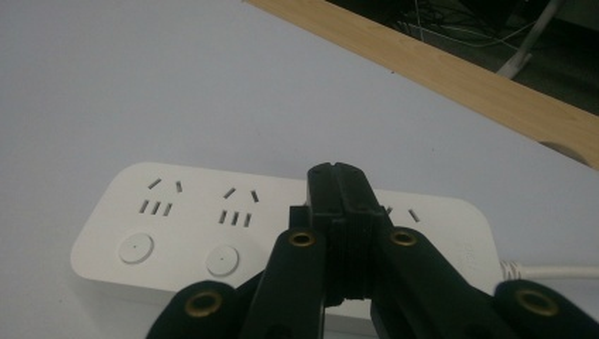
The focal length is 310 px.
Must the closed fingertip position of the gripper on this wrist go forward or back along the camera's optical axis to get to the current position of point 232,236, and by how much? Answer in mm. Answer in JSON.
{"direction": "forward", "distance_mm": 38}

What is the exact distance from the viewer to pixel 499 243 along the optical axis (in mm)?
185

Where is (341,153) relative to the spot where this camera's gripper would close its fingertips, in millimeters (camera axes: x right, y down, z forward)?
(22, -18, 113)

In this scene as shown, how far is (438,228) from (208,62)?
0.242 meters

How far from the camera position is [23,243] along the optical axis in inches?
7.04

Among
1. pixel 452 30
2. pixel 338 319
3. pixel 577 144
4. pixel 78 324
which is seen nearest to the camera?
pixel 338 319

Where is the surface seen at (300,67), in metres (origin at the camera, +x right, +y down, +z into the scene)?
(0.001, -0.095, 0.286)

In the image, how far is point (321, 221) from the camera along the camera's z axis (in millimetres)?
75

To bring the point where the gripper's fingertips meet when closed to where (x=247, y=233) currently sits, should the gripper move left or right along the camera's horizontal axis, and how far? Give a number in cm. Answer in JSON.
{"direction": "left", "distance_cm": 3.4}

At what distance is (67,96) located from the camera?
255 millimetres

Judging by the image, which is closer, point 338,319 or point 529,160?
point 338,319

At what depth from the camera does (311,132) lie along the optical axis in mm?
237

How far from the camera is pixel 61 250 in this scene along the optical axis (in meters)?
0.177

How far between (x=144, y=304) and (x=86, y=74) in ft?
0.728

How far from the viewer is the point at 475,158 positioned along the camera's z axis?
0.224m

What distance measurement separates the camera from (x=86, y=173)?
0.210m

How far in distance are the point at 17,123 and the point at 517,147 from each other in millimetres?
383

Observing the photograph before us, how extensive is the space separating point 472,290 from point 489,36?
1883 millimetres

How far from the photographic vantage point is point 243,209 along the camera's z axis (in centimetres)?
15.9

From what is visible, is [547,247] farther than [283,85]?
No

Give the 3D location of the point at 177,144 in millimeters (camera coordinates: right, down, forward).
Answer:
(-90, -18, 226)

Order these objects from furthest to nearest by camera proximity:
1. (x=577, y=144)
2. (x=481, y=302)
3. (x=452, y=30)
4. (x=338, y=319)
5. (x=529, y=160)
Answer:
(x=452, y=30) > (x=577, y=144) > (x=529, y=160) > (x=338, y=319) > (x=481, y=302)

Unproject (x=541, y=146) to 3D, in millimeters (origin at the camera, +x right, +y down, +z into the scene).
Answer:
(185, -18, 232)

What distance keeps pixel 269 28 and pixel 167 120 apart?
0.510 ft

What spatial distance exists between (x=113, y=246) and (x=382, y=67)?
0.838ft

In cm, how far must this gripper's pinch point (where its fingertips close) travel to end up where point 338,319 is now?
5.9

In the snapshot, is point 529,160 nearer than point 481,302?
No
